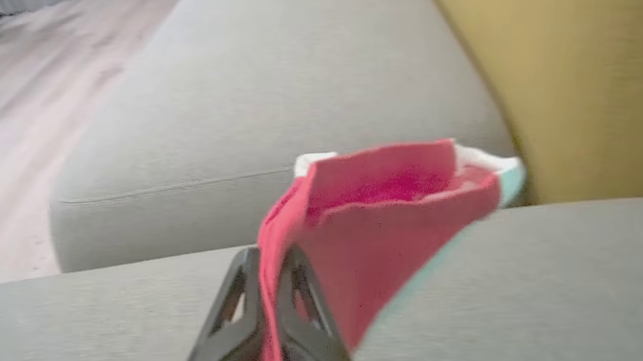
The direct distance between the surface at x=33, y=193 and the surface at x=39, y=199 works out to 52mm.
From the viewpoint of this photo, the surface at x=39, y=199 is 1208mm away.
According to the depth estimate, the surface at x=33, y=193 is 1240mm from the camera.
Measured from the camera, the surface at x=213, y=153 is 535mm away.
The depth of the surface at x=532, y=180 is 529mm.
